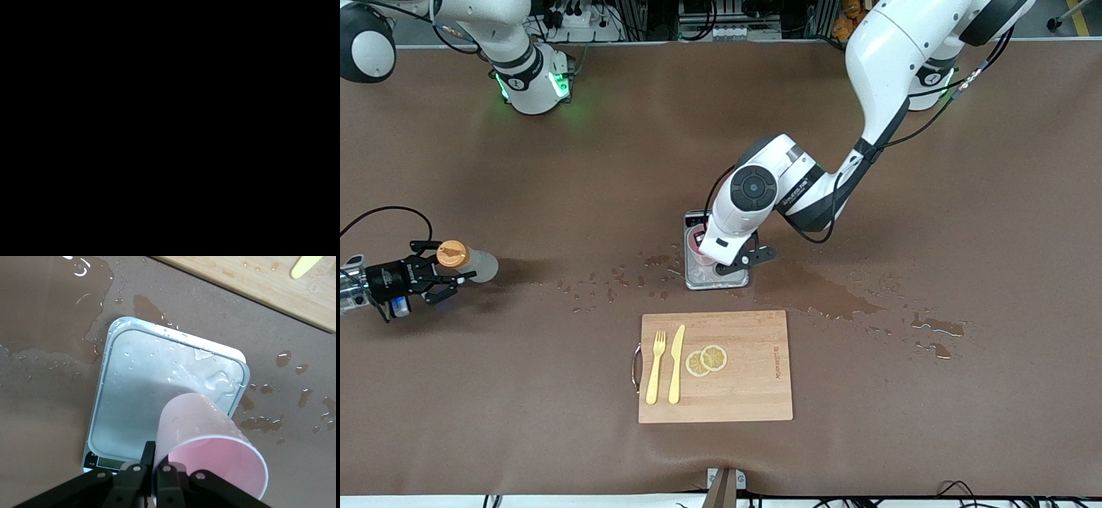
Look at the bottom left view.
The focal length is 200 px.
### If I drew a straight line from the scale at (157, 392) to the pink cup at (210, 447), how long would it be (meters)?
0.073

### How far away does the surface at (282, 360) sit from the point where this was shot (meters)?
0.244

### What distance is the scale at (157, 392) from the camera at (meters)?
0.202

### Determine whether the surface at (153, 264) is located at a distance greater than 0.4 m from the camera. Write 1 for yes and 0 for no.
0

